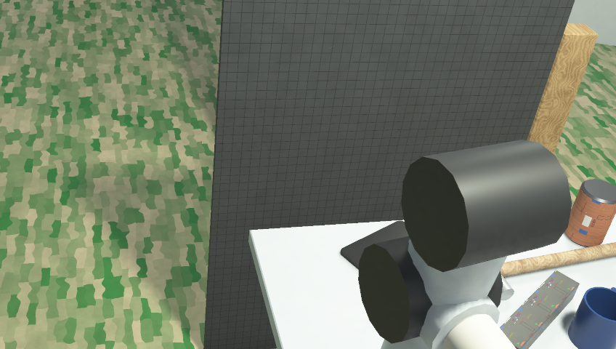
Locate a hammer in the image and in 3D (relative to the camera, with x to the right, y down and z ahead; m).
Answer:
[552, 262], at (0.430, 0.155, 1.293)

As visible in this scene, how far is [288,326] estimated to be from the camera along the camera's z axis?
112.3 cm

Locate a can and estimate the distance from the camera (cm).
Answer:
(592,213), 132.8 cm

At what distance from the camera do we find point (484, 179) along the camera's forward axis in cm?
61.3

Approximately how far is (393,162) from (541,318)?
0.66 metres

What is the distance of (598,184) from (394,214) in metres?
0.58

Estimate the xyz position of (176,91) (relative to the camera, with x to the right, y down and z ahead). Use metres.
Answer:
(-0.557, -0.348, 3.103)

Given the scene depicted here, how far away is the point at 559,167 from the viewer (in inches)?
25.39

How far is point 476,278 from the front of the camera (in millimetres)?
674

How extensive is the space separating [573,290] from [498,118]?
612 mm

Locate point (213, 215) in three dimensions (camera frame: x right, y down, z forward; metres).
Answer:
(-0.218, 0.095, 1.699)

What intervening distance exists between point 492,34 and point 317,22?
1.300ft

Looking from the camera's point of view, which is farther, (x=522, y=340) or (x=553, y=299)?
(x=553, y=299)

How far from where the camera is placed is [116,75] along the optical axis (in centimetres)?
315.9

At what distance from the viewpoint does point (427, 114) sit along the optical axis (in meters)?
1.68

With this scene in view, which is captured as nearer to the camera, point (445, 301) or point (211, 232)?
point (445, 301)

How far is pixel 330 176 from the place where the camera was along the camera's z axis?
171.3 cm

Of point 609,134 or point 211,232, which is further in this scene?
point 609,134

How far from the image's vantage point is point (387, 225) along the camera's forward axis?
1.34 metres
